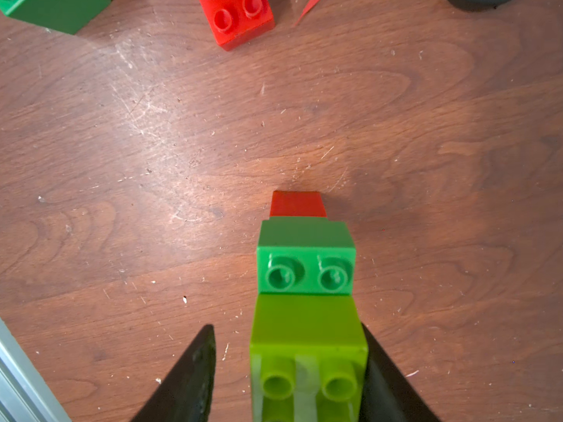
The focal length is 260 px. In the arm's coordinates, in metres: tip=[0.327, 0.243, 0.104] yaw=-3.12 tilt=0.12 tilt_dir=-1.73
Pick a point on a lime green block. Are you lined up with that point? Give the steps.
Lime green block: at (309, 345)
Where the gripper would land: (287, 339)
Offset right in the picture ≈ 0.005 m
Offset up in the picture ≈ 0.018 m, after correcting for the viewing angle (in raw pixels, the point is below the landing spot)
Picture right, in the arm's axes = (cos(yaw), sin(yaw)) = (cos(-3.12), sin(-3.12)) = (-1.000, -0.022)
Picture up, in the arm's axes = (-sin(yaw), cos(yaw)) = (0.022, -1.000)
Move = offset right × picture right + offset up × picture up = 0.005 × (-1.000, -0.022) + 0.018 × (0.022, -1.000) = (-0.005, -0.018) m
New position = tip + move = (0.327, 0.243) + (-0.005, -0.018) = (0.322, 0.225) m
Length of the move = √((-0.005)² + (-0.018)²) = 0.019 m
Lined up (within 0.02 m)? 0.019 < 0.02, so yes
